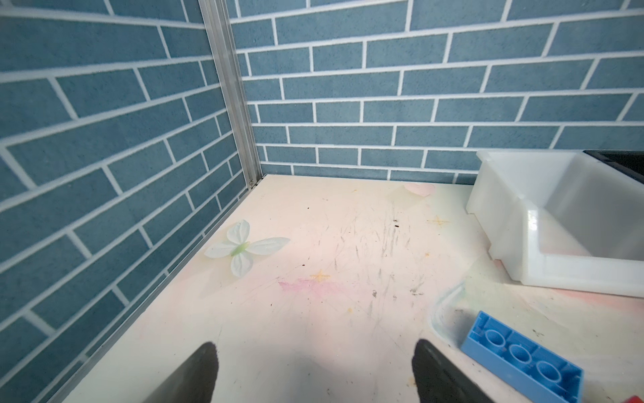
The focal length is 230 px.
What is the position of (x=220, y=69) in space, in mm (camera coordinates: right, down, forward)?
(-164, -238, 393)

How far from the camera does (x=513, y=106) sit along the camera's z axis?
0.346 metres

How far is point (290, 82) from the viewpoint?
1.302 ft

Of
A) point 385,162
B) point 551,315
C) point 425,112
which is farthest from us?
point 385,162

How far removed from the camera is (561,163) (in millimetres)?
307

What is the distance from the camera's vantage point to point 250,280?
271 millimetres

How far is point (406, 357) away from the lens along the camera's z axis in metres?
0.196

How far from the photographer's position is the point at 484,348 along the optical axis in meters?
0.179

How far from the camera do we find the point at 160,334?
0.226 m

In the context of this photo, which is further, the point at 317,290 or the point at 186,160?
the point at 186,160

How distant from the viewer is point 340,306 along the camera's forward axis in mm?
238

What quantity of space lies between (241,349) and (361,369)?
0.109 m

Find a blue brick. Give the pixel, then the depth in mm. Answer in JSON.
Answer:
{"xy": [522, 355], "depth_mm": 177}

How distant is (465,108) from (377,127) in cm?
13.6

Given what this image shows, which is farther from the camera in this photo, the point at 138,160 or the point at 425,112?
the point at 425,112

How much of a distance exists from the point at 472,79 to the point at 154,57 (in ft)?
1.526

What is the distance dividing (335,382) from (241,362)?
84 millimetres

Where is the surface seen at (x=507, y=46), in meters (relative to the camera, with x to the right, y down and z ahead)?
(0.265, -0.218, 0.311)
